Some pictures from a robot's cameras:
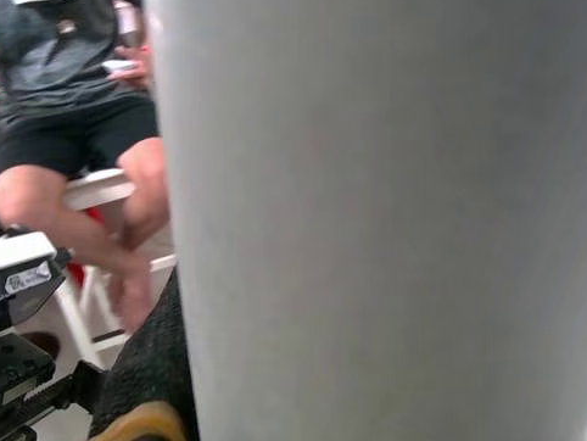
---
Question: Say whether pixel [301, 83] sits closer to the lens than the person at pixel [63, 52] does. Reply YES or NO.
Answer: YES

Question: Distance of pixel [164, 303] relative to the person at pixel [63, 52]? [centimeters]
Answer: 108.6 centimetres

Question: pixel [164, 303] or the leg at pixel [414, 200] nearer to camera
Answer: The leg at pixel [414, 200]

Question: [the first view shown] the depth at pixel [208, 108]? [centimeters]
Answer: 5.4 centimetres

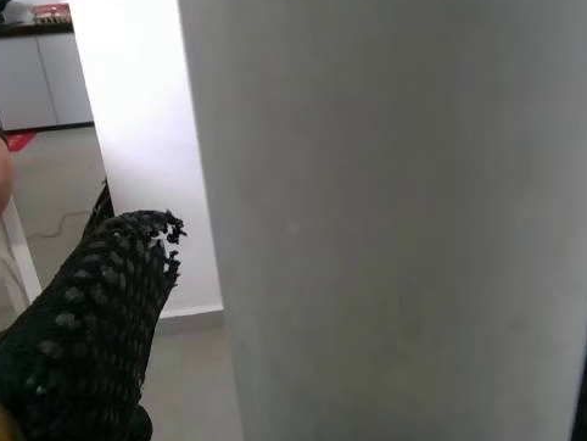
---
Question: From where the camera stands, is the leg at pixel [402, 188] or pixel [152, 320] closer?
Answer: The leg at pixel [402, 188]

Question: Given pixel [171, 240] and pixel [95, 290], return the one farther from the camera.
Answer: Pixel [171, 240]

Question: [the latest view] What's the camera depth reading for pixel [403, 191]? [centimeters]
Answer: 5.8 centimetres

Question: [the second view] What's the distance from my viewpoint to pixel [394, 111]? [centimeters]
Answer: 5.5 centimetres

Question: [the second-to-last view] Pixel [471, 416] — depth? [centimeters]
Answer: 6.2 centimetres

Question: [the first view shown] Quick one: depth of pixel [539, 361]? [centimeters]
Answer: 5.9 centimetres

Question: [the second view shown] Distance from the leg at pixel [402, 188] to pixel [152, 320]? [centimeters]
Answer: 4.9 centimetres

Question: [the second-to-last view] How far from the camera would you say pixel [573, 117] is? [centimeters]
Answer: 4.9 centimetres

